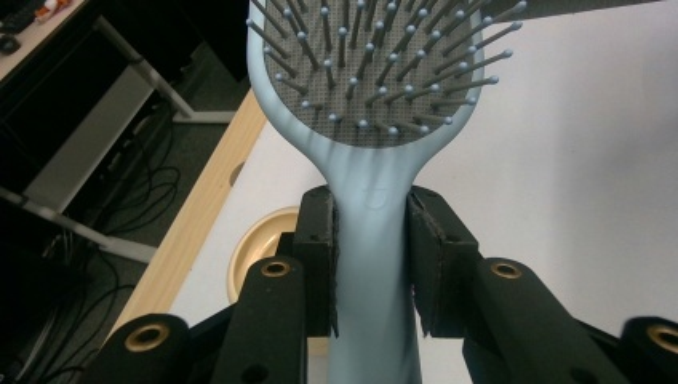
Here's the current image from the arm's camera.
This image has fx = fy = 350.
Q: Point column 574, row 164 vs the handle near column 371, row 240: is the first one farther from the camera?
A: Yep.
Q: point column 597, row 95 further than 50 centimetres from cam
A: Nope.
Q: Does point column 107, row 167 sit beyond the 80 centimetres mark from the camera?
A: Yep.
